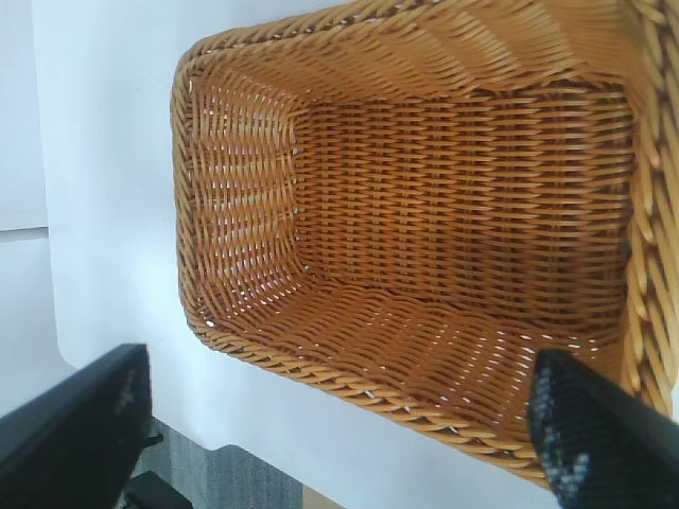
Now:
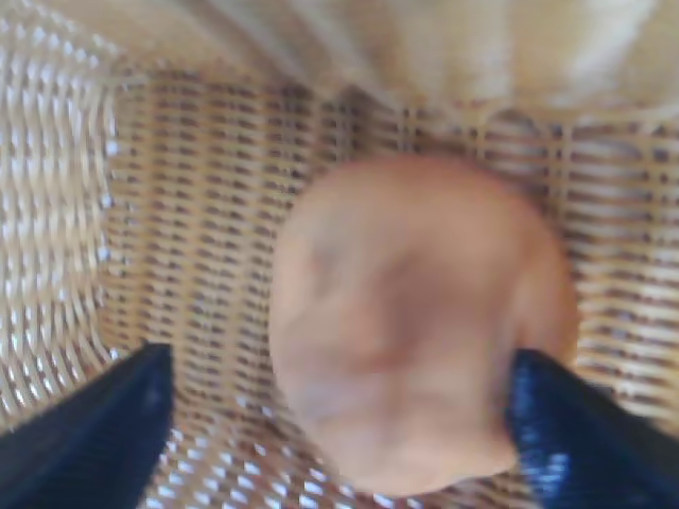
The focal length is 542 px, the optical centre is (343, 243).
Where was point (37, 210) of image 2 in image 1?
[263, 188]
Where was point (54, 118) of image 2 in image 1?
[266, 138]
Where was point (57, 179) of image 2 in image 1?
[270, 171]
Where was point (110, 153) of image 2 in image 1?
[294, 153]
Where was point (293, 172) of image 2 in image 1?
[384, 143]
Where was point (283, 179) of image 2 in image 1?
[380, 149]
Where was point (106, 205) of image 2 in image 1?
[294, 182]
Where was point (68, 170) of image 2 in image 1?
[275, 165]
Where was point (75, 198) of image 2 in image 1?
[280, 180]
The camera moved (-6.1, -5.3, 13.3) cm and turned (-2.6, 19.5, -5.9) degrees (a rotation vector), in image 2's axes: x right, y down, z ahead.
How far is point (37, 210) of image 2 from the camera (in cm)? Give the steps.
Match in image 1: (263, 188)
Lens distortion: small
With the camera's turn undone = (263, 188) rotated by (2.6, -19.5, 5.9) degrees = (64, 136)
Disparity in y = 136 - 210 = -74 px
Pixels from centre = 136 - 243 = -107 px
Depth = (focal length * move down - pixels from centre * move ahead) / disparity = (542 * (-5.3) - (-107) * 13.3) / (-74) = (-2872.6 - (-1423.1)) / (-74) = -1449.5 / (-74) = 19.6 cm
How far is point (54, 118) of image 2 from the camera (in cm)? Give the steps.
Match in image 1: (266, 138)
Lens distortion: small
With the camera's turn undone = (266, 138) rotated by (2.6, -19.5, 5.9) degrees = (73, 80)
Disparity in y = 80 - 118 = -38 px
Pixels from centre = 80 - 243 = -163 px
Depth = (focal length * move down - pixels from centre * move ahead) / disparity = (542 * (-5.3) - (-163) * 13.3) / (-38) = (-2872.6 - (-2167.9)) / (-38) = -704.7 / (-38) = 18.5 cm
